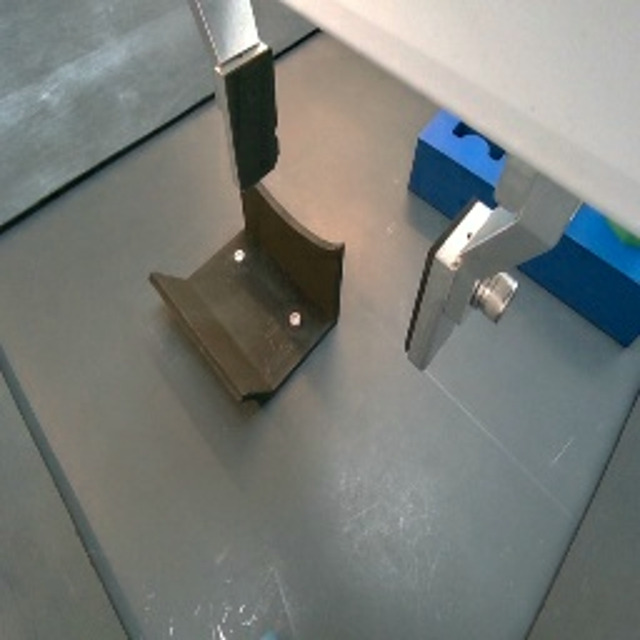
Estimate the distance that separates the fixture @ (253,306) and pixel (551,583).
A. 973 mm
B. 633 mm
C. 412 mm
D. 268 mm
D
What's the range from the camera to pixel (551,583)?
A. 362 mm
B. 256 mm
B
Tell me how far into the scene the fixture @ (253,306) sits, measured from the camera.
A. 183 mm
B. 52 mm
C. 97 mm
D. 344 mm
D
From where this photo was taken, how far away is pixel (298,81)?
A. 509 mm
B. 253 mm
A
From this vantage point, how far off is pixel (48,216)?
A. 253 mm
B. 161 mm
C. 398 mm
C
